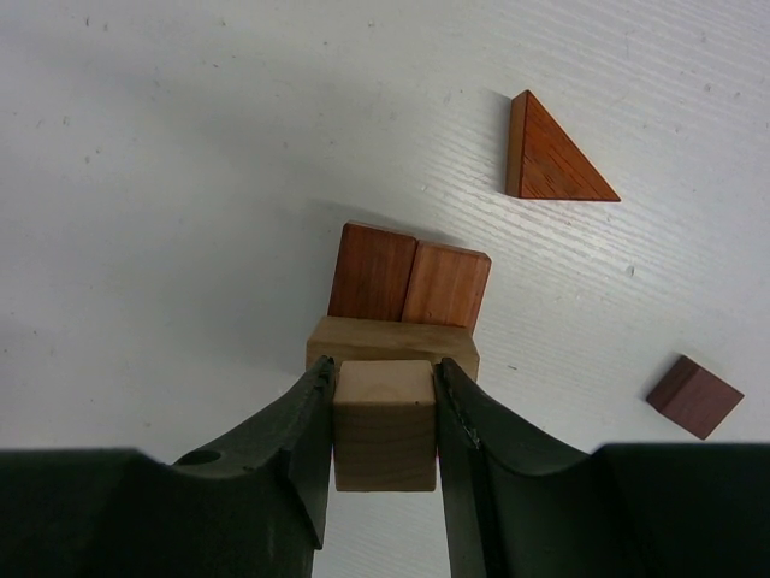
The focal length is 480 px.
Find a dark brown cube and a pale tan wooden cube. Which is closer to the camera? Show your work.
Dark brown cube: pixel (691, 396), depth ≈ 22.7 cm
Pale tan wooden cube: pixel (383, 397), depth ≈ 12.7 cm
Comparison: 12.7 < 22.7
Closer to the camera: pale tan wooden cube
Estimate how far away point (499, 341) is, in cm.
23.4
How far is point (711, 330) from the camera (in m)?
0.230
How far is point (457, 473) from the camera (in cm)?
9.9
